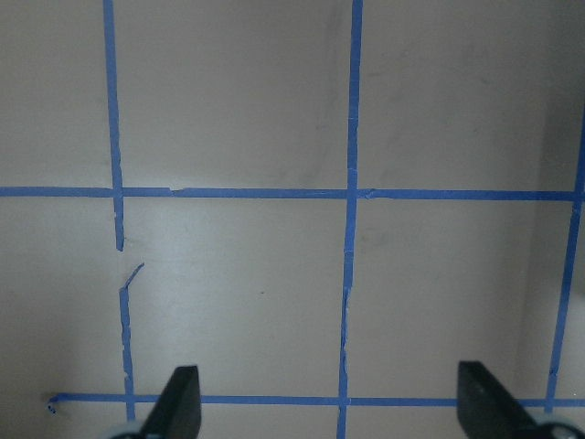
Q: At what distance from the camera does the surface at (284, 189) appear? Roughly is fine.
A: 0.45 metres.
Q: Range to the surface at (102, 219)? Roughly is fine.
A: 0.46 metres.
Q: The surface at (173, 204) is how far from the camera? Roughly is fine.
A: 0.45 metres.
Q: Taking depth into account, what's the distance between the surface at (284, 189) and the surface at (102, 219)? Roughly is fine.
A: 0.20 metres.
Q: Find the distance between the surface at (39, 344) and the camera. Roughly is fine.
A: 0.48 metres.
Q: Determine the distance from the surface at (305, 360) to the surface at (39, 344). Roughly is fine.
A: 0.30 metres.
